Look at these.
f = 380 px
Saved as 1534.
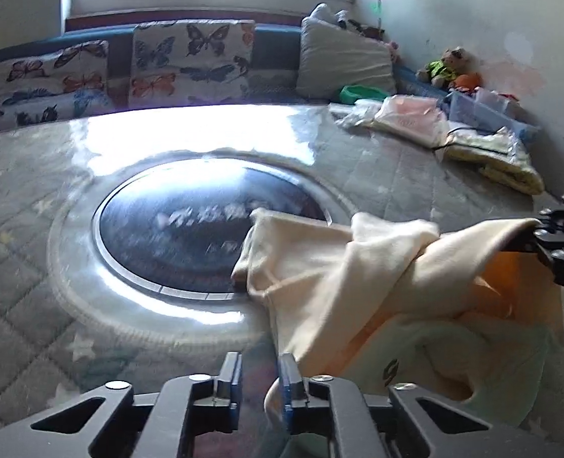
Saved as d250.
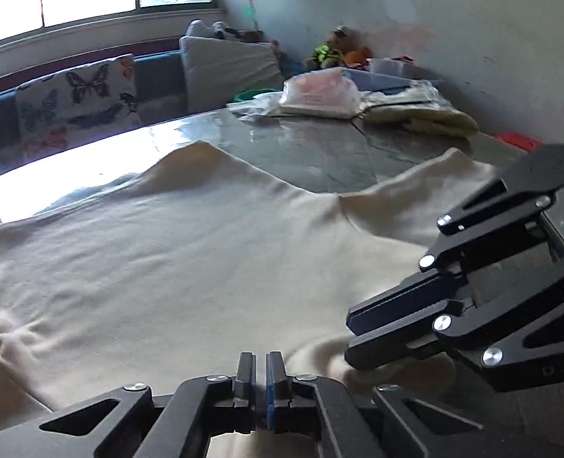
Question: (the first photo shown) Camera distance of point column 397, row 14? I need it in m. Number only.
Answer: 2.26

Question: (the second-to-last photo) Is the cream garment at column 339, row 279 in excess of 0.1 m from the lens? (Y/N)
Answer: Y

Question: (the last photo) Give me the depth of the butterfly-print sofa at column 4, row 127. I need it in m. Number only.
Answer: 1.37

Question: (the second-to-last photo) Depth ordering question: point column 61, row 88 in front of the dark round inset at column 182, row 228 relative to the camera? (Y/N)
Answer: N

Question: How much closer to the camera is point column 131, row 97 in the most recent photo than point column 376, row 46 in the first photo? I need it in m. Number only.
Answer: 0.38

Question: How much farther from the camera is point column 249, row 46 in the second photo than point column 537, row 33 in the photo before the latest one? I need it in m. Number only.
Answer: 0.70

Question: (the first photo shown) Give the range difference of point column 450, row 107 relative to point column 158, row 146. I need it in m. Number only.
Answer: 1.23

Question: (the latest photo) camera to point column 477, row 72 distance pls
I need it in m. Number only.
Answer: 1.50

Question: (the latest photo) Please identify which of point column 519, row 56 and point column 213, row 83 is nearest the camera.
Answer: point column 519, row 56

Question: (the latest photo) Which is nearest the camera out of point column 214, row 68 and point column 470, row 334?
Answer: point column 470, row 334

